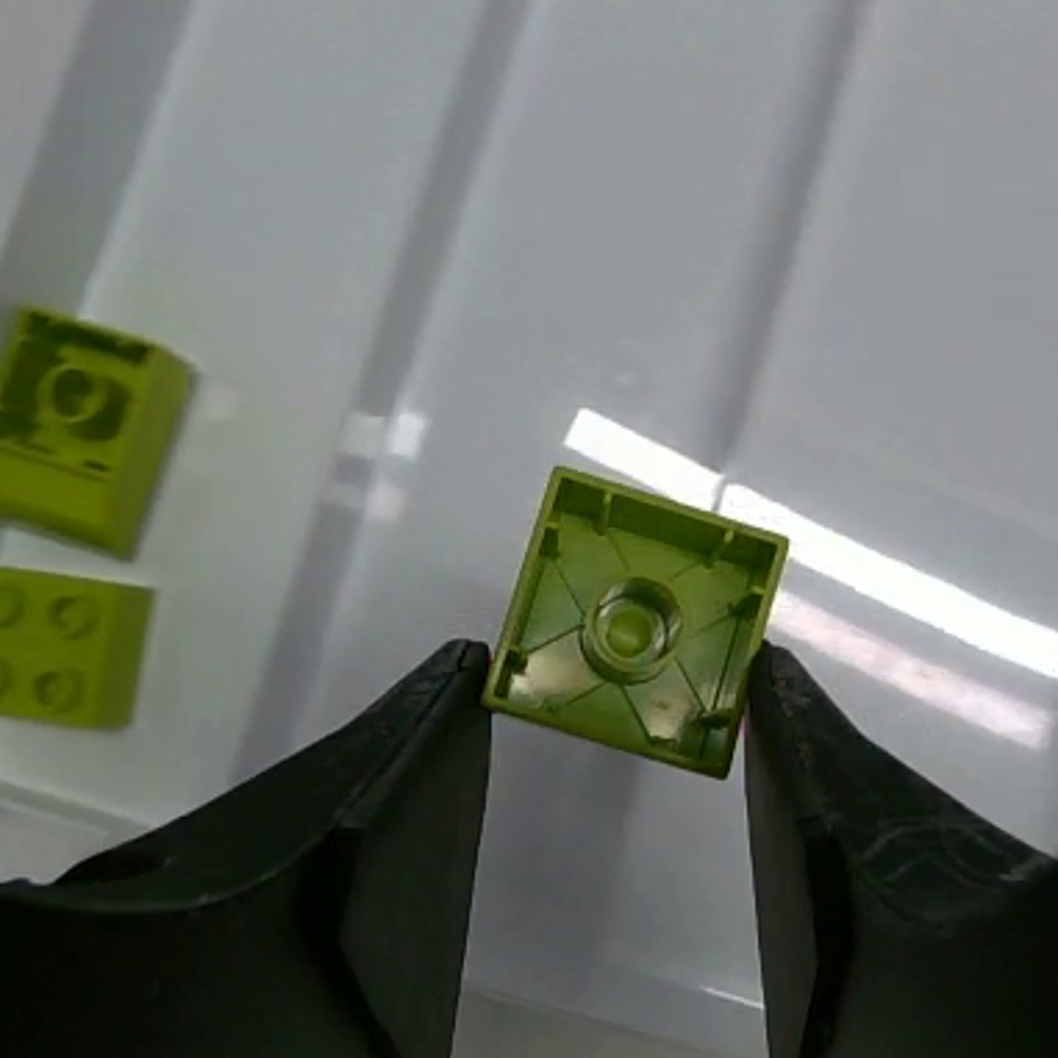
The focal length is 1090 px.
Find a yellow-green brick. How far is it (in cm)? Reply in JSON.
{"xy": [51, 642], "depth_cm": 23.1}
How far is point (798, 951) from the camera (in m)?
0.09
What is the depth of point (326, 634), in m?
0.25
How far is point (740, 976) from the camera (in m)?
0.25
